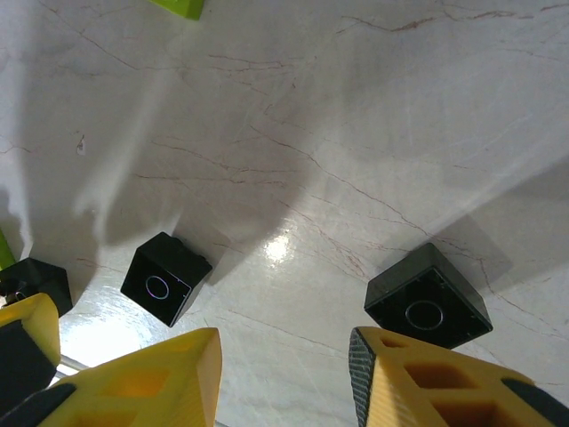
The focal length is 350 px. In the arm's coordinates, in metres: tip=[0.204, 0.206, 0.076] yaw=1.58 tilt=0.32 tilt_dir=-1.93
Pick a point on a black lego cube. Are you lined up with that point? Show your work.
Black lego cube: pixel (421, 300)
Going straight down, the gripper lands at: (330, 245)
Gap right in the picture ≈ 0.038 m
Gap up in the picture ≈ -0.007 m
Picture right, in the arm's axes = (cos(yaw), sin(yaw)) = (cos(1.58), sin(1.58)) = (-0.009, 1.000)
Picture up, in the arm's axes = (-sin(yaw), cos(yaw)) = (-1.000, -0.009)
Move = gap right × picture right + gap up × picture up = 0.038 × (-0.009, 1.000) + (-0.007) × (-1.000, -0.009) = (0.007, 0.038) m
New position = tip + move = (0.204, 0.206) + (0.007, 0.038) = (0.211, 0.244) m
Length of the move = √(0.007² + 0.038²) = 0.039 m
Lined up (within 0.02 m)? 0.039 ≥ 0.02, so no
